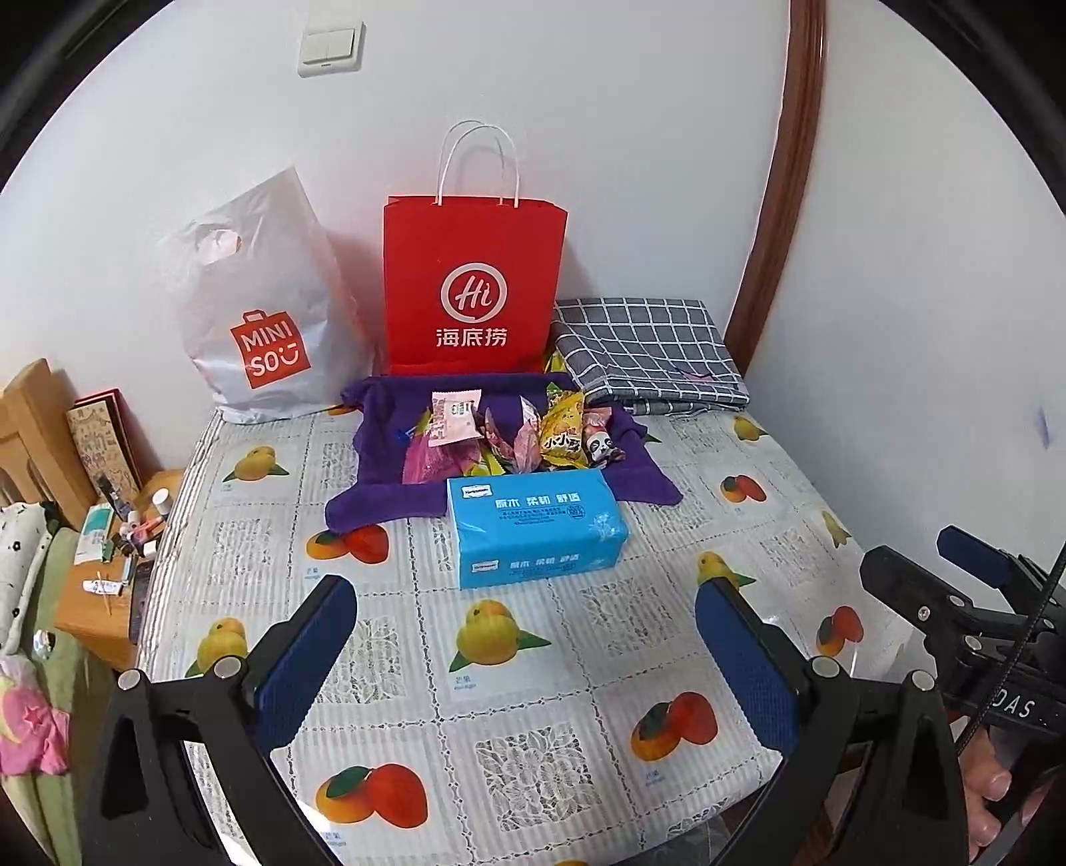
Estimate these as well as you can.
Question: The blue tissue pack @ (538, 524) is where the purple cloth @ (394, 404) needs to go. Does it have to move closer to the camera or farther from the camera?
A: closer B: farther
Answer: A

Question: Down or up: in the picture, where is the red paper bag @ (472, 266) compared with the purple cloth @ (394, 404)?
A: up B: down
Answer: A

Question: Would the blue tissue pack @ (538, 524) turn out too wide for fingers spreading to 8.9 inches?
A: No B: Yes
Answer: A

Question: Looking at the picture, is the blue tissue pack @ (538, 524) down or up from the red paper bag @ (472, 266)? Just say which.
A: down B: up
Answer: A

